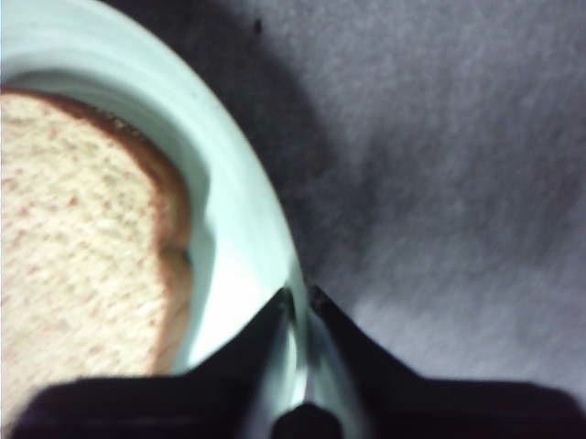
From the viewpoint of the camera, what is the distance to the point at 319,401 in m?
0.108

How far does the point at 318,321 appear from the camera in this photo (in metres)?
0.105

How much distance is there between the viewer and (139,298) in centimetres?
13.7

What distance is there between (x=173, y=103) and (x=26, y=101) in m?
0.046

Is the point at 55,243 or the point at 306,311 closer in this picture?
the point at 306,311

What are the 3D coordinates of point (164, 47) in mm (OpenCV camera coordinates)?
(-40, -50, 121)

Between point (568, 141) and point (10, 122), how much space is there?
163 mm

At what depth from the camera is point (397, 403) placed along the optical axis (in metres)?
0.055

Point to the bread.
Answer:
(73, 238)

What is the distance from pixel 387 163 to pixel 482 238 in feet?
0.112

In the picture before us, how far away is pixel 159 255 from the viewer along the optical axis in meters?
0.135

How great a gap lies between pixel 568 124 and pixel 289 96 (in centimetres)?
7.4

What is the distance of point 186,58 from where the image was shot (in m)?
0.131

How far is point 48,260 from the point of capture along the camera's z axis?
14.0cm

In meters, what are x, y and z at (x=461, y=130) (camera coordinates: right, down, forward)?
(0.043, -0.024, 0.112)

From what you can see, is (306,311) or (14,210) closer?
(306,311)

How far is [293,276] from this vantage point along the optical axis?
13.0 cm

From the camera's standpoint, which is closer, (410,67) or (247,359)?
(247,359)
